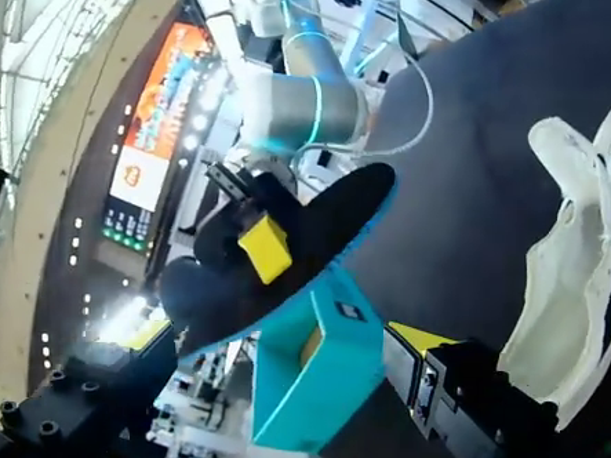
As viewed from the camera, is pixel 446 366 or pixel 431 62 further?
pixel 431 62

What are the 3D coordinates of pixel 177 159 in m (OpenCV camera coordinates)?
(-2.821, -1.533, 5.881)

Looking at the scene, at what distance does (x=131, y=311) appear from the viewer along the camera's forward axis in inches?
234.50

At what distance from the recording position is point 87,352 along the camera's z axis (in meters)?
0.060

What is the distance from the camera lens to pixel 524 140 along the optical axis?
30.6 cm

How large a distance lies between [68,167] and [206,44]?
390.3 centimetres

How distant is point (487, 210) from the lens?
35.5cm

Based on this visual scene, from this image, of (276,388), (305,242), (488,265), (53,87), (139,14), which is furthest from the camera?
(139,14)

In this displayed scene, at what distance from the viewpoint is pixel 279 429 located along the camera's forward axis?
1.410 feet

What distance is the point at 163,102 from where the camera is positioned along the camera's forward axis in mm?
5373

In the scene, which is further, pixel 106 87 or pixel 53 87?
pixel 106 87

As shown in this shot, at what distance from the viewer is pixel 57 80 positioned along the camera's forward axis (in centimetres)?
310.8

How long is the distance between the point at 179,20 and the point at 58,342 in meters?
8.044

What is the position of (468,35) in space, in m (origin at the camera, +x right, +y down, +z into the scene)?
(0.381, -0.427, 0.475)

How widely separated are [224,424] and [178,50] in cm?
763.5

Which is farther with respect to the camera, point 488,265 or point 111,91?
point 111,91

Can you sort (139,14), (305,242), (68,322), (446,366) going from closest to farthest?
(446,366)
(305,242)
(139,14)
(68,322)

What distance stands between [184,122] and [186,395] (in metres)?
5.701

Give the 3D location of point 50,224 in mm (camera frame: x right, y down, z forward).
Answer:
(-4981, -31, 4112)

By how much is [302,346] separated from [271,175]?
67.4 cm

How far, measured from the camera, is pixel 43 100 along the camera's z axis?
304.2 cm

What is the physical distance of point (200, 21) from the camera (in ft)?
15.484

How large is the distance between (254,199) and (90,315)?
311.84 inches
